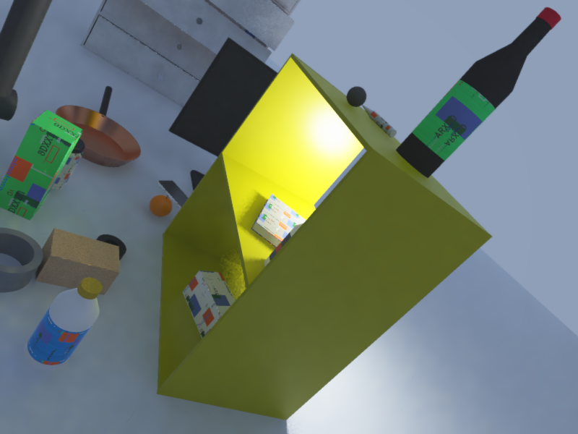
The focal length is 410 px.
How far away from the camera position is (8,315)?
0.658 meters

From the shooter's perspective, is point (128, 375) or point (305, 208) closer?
point (128, 375)

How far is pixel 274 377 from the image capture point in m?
0.770

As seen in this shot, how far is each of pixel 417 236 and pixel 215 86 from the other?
0.827 m

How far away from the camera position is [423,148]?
691 millimetres

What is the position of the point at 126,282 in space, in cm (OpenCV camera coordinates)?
(-34.1, 13.8, 87.2)

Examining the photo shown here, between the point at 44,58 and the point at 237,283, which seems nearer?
the point at 237,283

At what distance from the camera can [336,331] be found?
730mm

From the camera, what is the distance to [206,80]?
3.951 ft

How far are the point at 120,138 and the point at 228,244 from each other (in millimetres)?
494

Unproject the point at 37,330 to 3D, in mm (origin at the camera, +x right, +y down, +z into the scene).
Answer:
(-369, 166, 610)

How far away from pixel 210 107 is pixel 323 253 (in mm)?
803

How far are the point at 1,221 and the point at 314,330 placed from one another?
2.035 ft

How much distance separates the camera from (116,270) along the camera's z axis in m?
0.783

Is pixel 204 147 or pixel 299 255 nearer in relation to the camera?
pixel 299 255

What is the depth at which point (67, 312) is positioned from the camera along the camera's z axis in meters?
0.584

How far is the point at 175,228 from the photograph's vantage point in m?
1.071
